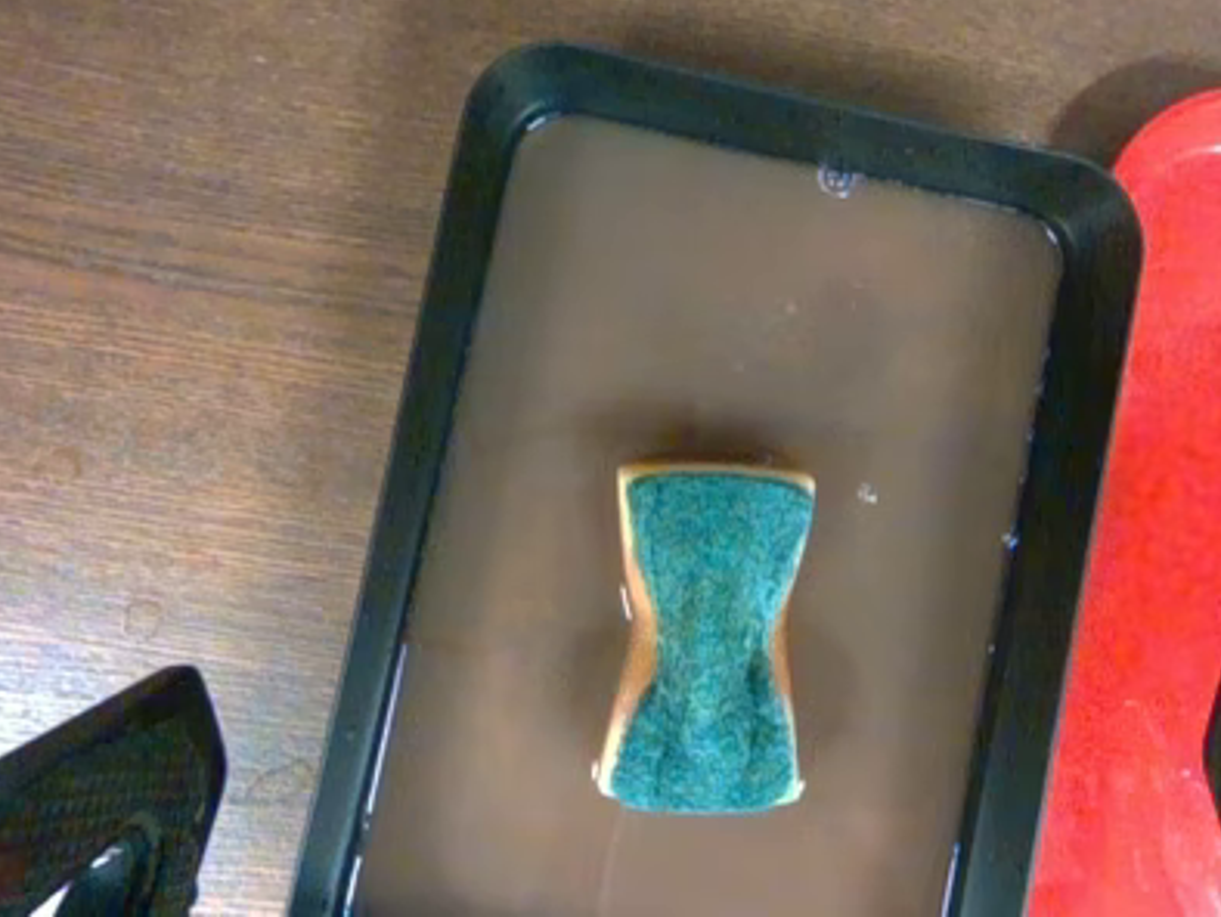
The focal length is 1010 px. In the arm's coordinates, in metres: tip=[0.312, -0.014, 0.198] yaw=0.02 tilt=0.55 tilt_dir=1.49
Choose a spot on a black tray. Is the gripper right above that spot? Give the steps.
Black tray: at (416, 422)
Spot straight below the gripper: (675, 545)
Error right in the picture ≈ -0.070 m
Error up in the picture ≈ 0.032 m
Picture right, in the arm's axes = (cos(yaw), sin(yaw)) = (cos(0.02), sin(0.02)) = (1.000, 0.020)
Picture up, in the arm's axes = (-sin(yaw), cos(yaw)) = (-0.020, 1.000)
Move = error right × picture right + error up × picture up = -0.070 × (1.000, 0.020) + 0.032 × (-0.020, 1.000) = (-0.071, 0.031) m
Goal = tip + move = (0.312, -0.014) + (-0.071, 0.031) = (0.241, 0.017) m
Length of the move = √((-0.071)² + 0.031²) = 0.077 m
Lined up (within 0.02 m)? 0.077 ≥ 0.02, so no
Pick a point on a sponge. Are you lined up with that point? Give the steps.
Sponge: at (717, 636)
Spot straight below the gripper: (675, 545)
Error right in the picture ≈ 0.012 m
Error up in the picture ≈ -0.024 m
Picture right, in the arm's axes = (cos(yaw), sin(yaw)) = (cos(0.02), sin(0.02)) = (1.000, 0.020)
Picture up, in the arm's axes = (-sin(yaw), cos(yaw)) = (-0.020, 1.000)
Move = error right × picture right + error up × picture up = 0.012 × (1.000, 0.020) + (-0.024) × (-0.020, 1.000) = (0.012, -0.024) m
Goal = tip + move = (0.312, -0.014) + (0.012, -0.024) = (0.324, -0.038) m
Length of the move = √(0.012² + (-0.024)²) = 0.027 m
Lined up (within 0.02 m)? 0.027 ≥ 0.02, so no
